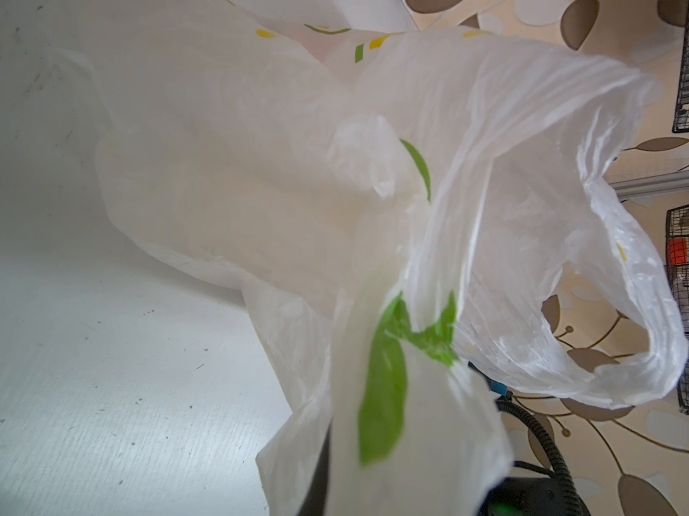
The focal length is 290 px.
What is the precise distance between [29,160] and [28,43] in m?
0.072

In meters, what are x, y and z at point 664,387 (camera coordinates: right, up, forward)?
(0.205, -0.077, 0.177)

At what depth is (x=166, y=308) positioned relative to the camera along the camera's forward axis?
0.238m

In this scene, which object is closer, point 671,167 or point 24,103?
point 24,103

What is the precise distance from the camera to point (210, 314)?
0.856 feet

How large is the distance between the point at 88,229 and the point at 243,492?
0.822ft

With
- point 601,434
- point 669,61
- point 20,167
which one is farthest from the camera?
point 601,434

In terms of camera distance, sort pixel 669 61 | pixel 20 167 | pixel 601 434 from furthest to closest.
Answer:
pixel 601 434, pixel 669 61, pixel 20 167

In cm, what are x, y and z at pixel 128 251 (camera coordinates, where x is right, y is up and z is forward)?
(-16.3, 0.5, 22.3)

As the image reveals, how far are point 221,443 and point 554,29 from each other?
0.736 metres

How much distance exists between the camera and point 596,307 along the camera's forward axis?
0.706 meters

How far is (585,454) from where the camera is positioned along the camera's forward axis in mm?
634

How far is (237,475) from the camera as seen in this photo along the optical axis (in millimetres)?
272

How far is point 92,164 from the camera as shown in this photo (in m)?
0.211

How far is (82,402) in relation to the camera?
204 mm

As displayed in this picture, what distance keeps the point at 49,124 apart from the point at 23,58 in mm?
39

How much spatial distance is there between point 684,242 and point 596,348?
0.908ft

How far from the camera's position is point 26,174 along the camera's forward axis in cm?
19.0

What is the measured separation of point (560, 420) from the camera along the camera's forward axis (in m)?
0.684

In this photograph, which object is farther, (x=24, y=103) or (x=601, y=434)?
(x=601, y=434)

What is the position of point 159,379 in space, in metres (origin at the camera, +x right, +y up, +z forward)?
(-0.147, -0.090, 0.234)

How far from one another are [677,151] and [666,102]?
6.02 inches
